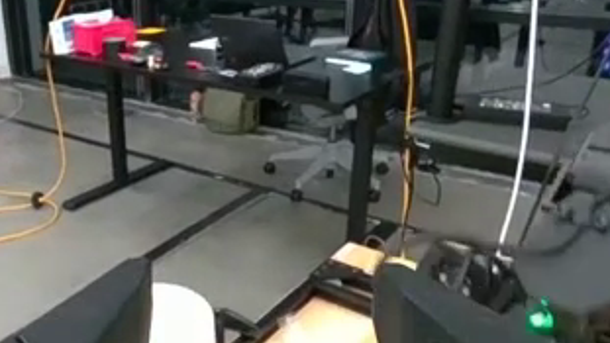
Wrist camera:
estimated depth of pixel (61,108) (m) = 4.6
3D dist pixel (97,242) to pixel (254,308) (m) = 0.9
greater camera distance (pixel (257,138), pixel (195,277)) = pixel (257,138)
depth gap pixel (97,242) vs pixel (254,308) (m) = 0.4
